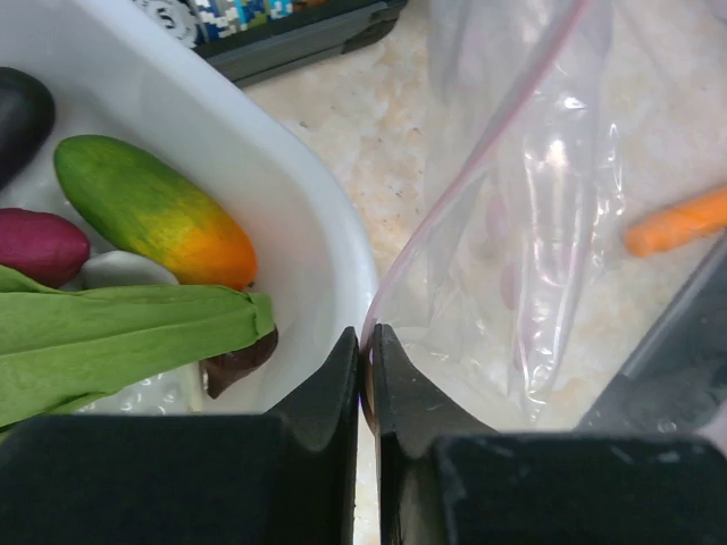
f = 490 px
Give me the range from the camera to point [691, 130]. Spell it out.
Forty-three centimetres
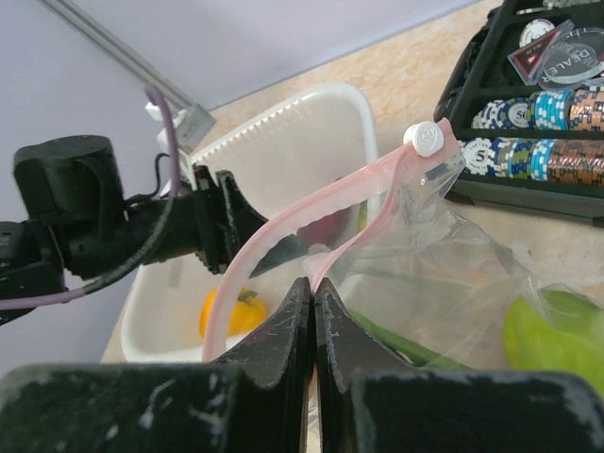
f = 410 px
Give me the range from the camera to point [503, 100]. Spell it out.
Forty-one centimetres
